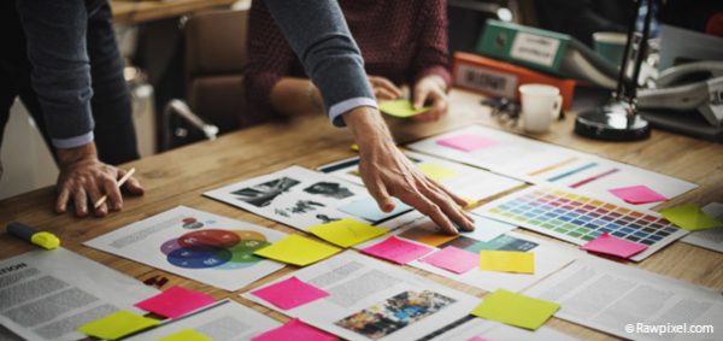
Question: Give the depth of the green sticky note at 515,310 relative to the camera. (Unit: feet) Return JSON.
Answer: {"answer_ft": 4.5}

Question: What is the longest dimension of the green sticky note at 515,310? (Unit: feet) Return JSON.
Answer: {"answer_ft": 0.3}

Question: Looking at this picture, how long is the pink sticky note at 175,303? (Unit: feet) Return JSON.
Answer: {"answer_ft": 0.3}

Question: Say which is nearer to the lens: the blue sticky note at 372,210 or the pink sticky note at 175,303. Return JSON.
Answer: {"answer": "pink sticky note"}

